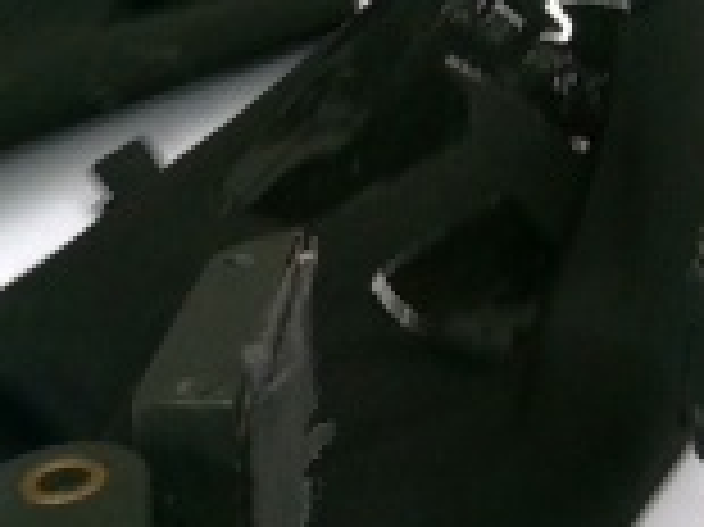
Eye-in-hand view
In this image, the depth of the black glove at 547,161 is roughly 6.2 inches.
The camera sees point 43,88 at a depth of 6.7 inches.
The distance from the camera to point 342,433 is 5.0 inches.
Comparing point 479,152 with point 601,329, the object at greater depth is point 479,152.
Point 133,233 and the black glove at 547,161 are 2.6 inches apart.
Point 65,211 lies at roughly 6.7 inches from the camera.
Point 65,211 lies at a distance from point 538,138 of about 3.2 inches.
